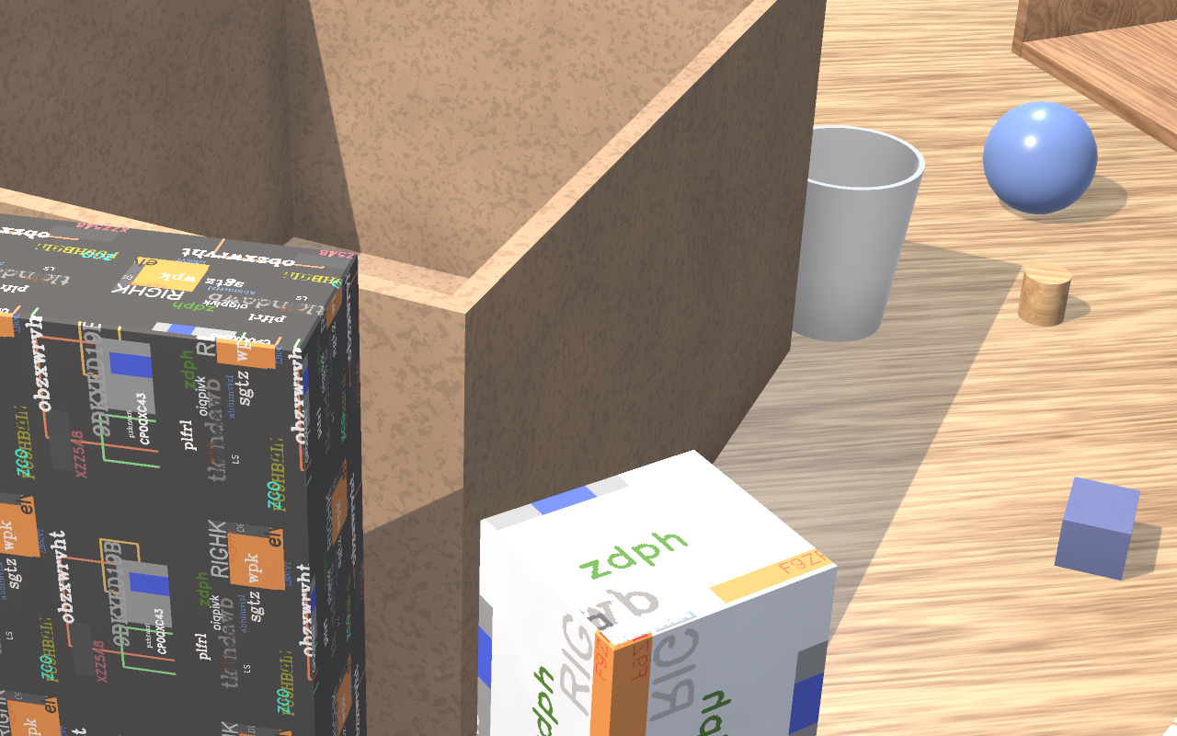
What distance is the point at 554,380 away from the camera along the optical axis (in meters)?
0.733

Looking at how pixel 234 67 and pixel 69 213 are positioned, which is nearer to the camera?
pixel 69 213

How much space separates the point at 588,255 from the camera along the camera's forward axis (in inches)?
29.04

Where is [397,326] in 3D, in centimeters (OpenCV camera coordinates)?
(-6.1, -1.3, 65.3)

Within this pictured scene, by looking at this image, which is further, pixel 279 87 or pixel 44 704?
pixel 279 87

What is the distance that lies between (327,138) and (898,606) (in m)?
0.426

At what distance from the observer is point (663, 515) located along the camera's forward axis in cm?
54.5

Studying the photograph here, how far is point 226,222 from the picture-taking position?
1080 mm

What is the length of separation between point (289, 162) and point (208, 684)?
1.817 feet

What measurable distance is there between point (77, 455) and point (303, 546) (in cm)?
6.9

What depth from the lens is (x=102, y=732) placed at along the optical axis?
0.636 meters

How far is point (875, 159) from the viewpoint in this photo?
1.091 m

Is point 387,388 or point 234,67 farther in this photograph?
point 234,67

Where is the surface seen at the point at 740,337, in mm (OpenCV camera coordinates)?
(72, -15, 970)

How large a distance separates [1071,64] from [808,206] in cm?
44.8

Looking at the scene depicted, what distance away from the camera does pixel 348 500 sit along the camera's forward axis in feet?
2.067

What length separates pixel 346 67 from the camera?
108.9 centimetres

